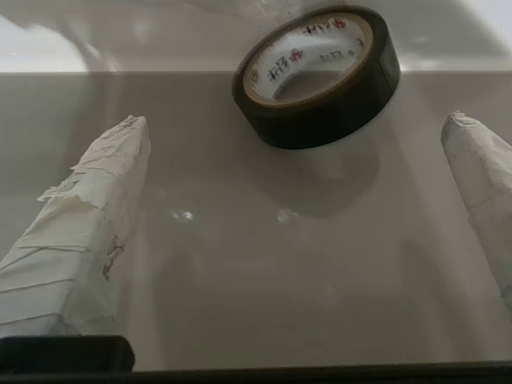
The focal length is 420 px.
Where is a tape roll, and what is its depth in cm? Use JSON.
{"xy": [317, 74], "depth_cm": 21.3}
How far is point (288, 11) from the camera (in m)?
0.20
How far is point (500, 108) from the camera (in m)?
0.20
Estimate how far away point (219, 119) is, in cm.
20.4
